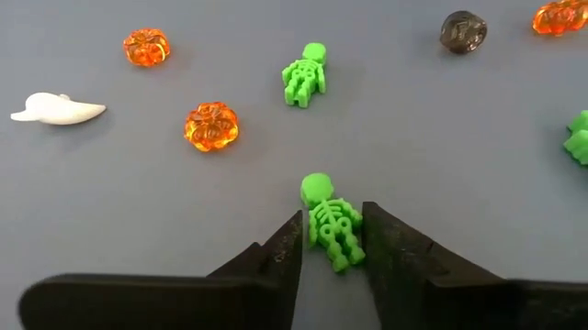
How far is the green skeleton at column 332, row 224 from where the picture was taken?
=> That's 10.1 cm.
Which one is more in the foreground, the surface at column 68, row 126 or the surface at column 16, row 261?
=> The surface at column 16, row 261 sits closer.
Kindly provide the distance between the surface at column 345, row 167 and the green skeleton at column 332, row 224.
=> I get 3.0 cm.
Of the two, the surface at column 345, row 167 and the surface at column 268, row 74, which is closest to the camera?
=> The surface at column 345, row 167 sits closer.
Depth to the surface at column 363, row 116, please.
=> About 13.5 cm from the camera.
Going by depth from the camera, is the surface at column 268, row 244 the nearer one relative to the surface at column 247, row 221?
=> yep
